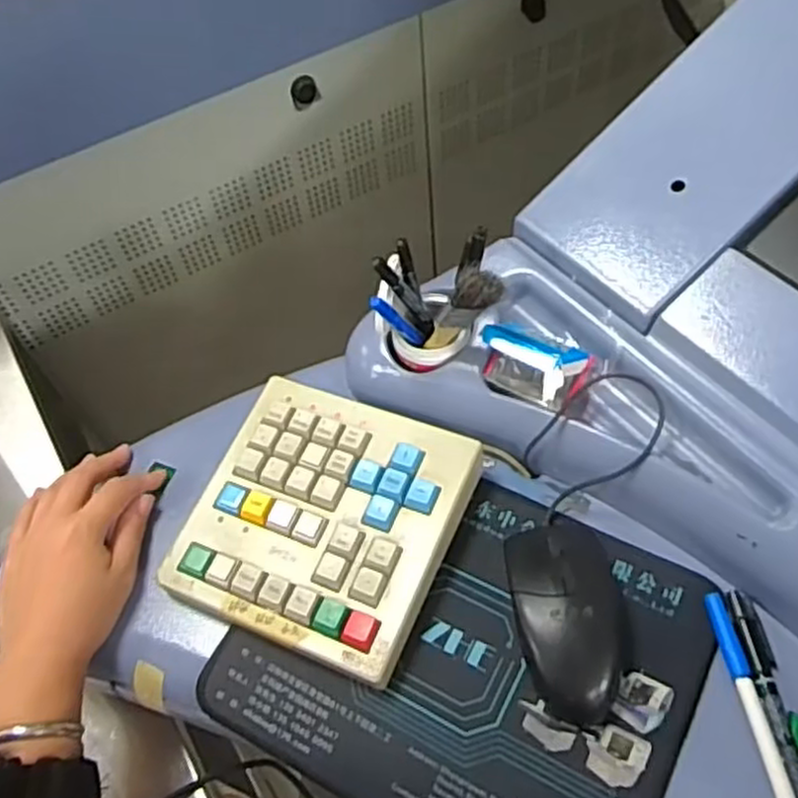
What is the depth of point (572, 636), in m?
0.418
